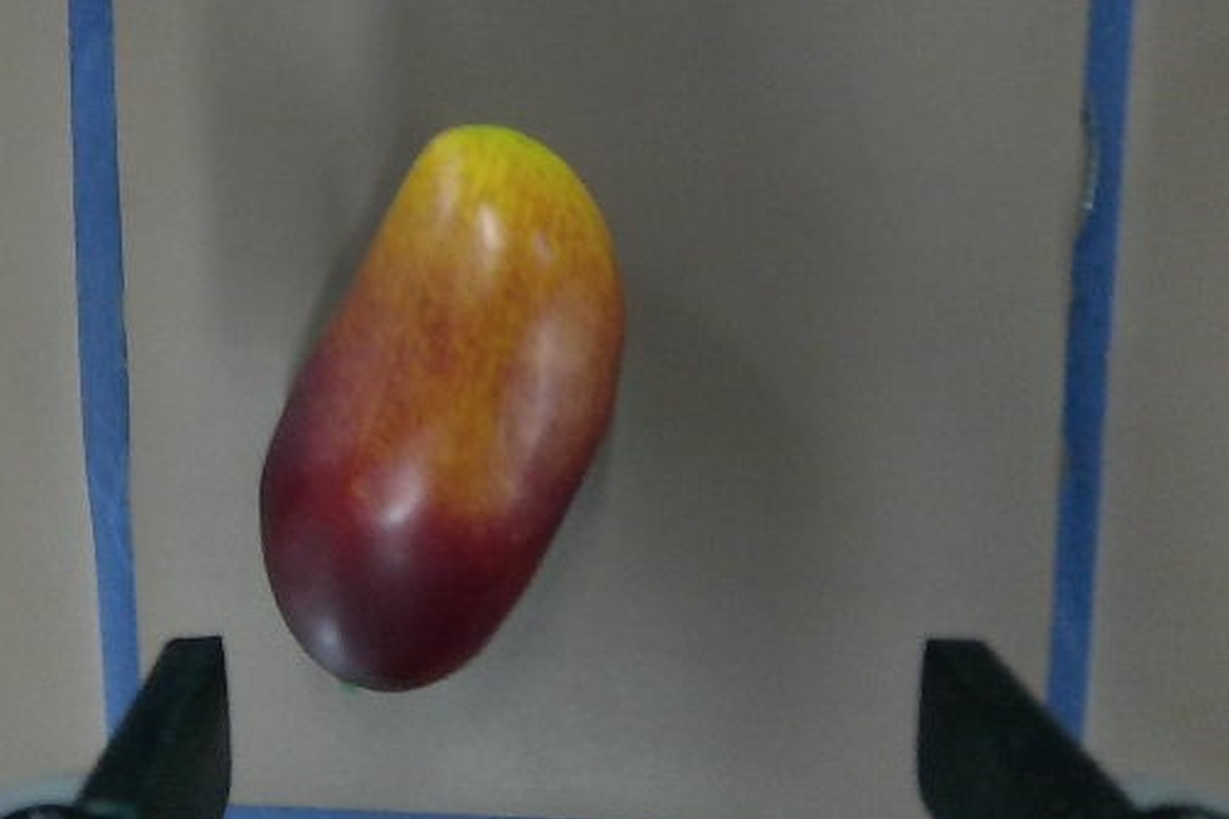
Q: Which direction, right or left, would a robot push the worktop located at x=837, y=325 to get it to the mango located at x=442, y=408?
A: Left.
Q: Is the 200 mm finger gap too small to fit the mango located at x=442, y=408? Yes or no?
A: No.
